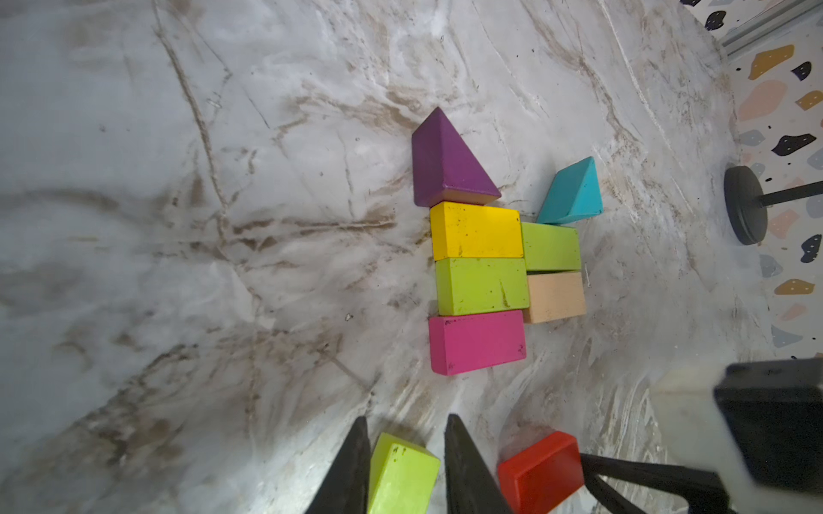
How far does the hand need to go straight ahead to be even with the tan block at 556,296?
~104 mm
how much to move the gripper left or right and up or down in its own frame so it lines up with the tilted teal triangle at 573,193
Right by 116 mm, then up by 39 mm
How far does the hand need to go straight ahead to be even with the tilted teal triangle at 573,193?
~140 mm
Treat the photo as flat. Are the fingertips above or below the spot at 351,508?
Above
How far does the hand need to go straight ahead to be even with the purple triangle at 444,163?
~89 mm
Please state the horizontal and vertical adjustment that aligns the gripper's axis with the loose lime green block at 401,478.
Left by 3 mm, then down by 52 mm
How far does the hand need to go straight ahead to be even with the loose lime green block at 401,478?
~14 mm
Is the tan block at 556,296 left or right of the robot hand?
Right
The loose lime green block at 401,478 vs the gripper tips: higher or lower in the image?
Lower
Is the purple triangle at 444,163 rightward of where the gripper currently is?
Yes
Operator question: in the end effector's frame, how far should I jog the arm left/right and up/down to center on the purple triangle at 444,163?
Right by 19 mm, then up by 66 mm
